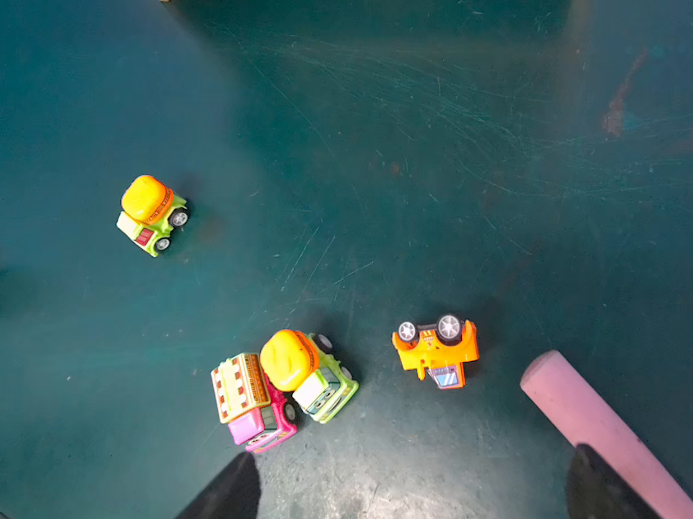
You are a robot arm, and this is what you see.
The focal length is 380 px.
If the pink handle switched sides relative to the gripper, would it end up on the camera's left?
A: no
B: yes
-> B
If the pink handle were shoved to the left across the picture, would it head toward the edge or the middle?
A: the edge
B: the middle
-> B
